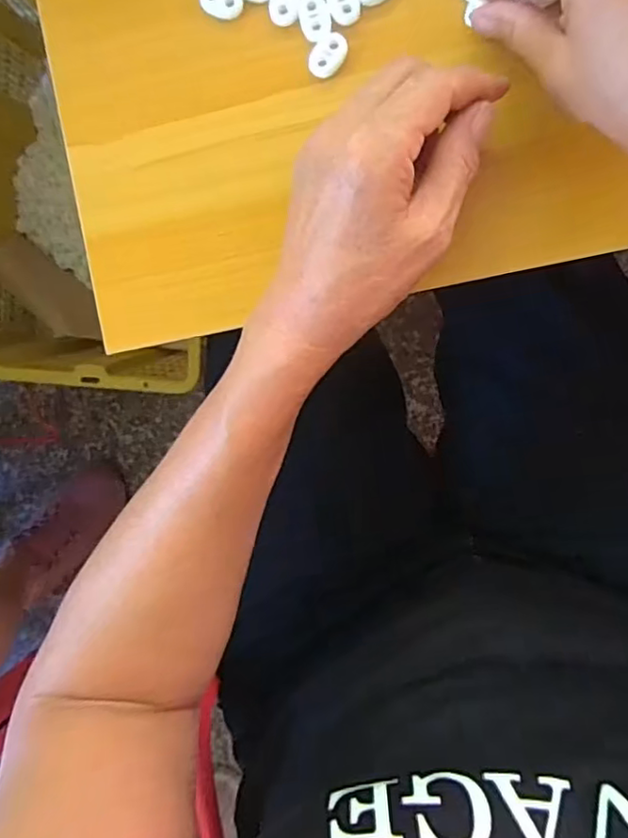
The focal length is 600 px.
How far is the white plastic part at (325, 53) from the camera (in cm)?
30.2
